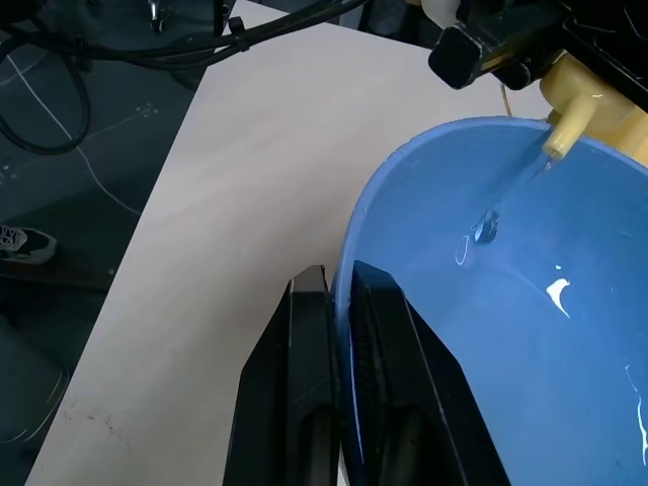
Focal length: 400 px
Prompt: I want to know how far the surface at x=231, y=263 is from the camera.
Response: 317 millimetres

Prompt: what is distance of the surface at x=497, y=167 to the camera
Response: 127 millimetres

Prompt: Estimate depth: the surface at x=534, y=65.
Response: 134 millimetres

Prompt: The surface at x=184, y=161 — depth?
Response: 366 millimetres

